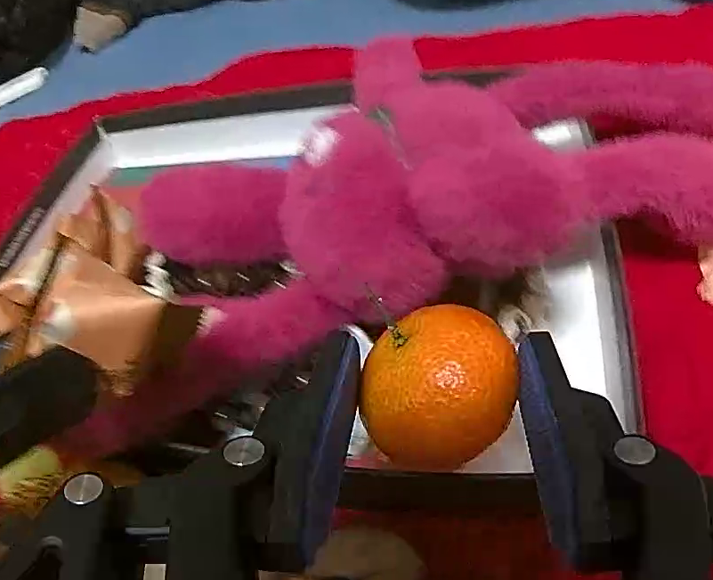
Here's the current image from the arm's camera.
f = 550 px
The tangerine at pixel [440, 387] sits 109 mm from the camera.
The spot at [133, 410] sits 160 mm from the camera.
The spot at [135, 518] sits 77 mm from the camera.
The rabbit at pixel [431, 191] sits 146 mm from the camera.
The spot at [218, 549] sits 67 mm from the camera.
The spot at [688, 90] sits 203 mm from the camera.
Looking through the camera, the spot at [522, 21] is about 400 mm away.
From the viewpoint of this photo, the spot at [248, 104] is 307 mm away.
